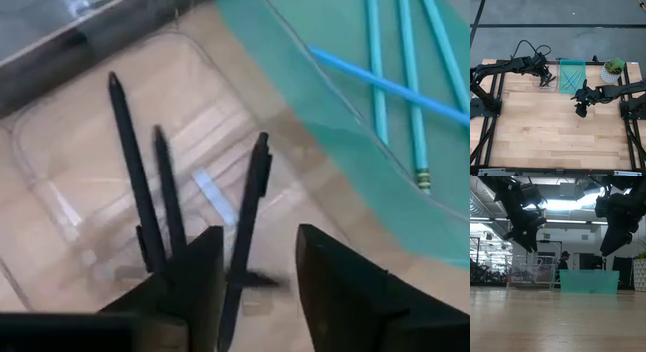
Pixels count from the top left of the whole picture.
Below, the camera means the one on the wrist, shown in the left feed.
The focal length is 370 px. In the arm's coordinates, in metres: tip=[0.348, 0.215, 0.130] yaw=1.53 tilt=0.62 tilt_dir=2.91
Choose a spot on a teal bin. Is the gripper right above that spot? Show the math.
Teal bin: pixel (315, 107)
Spot straight below the gripper: (216, 264)
Gap right in the image ≈ 0.069 m
Gap up in the image ≈ 0.109 m
Image right, in the arm's axes = (cos(yaw), sin(yaw)) = (cos(1.53), sin(1.53)) = (0.041, 0.999)
Image up, in the arm's axes = (-sin(yaw), cos(yaw)) = (-0.999, 0.041)
Move = gap right × image right + gap up × image up = 0.069 × (0.041, 0.999) + 0.109 × (-0.999, 0.041) = (-0.106, 0.073) m
New position = tip + move = (0.348, 0.215) + (-0.106, 0.073) = (0.242, 0.288) m
Length of the move = √((-0.106)² + 0.073²) = 0.129 m
Lined up (within 0.02 m)? 0.129 ≥ 0.02, so no
